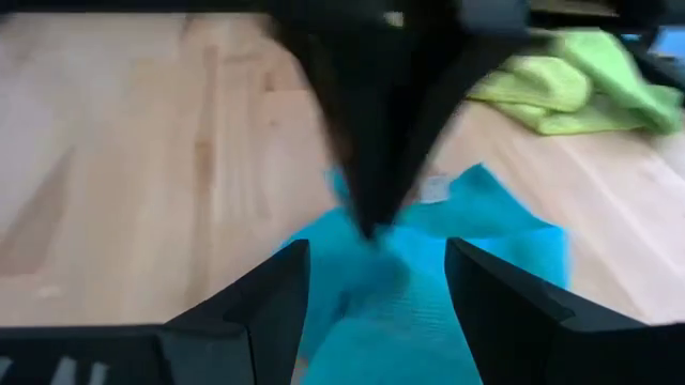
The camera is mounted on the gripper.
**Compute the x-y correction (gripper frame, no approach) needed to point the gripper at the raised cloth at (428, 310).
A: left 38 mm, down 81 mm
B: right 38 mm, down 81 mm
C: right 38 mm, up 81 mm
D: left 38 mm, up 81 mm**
B

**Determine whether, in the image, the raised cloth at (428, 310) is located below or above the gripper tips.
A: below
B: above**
A

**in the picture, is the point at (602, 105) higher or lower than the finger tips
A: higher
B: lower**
A

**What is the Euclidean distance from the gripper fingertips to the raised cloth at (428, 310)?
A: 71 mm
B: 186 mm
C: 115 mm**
C

